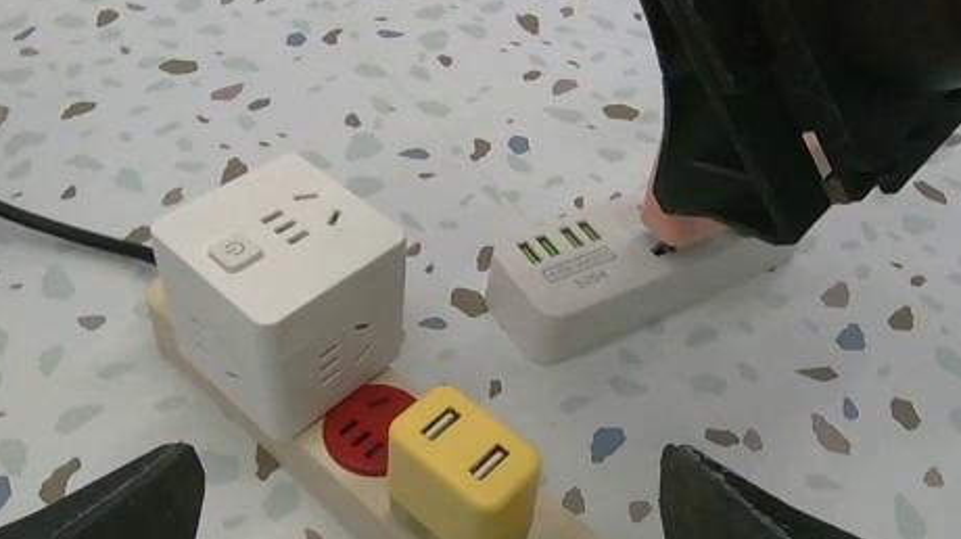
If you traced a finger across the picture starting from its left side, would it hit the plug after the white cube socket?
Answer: Yes.
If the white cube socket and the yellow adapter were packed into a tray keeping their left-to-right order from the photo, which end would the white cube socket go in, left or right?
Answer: Left.
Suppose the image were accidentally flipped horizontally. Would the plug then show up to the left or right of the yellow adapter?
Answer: Left.
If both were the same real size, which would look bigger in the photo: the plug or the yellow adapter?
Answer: The yellow adapter.
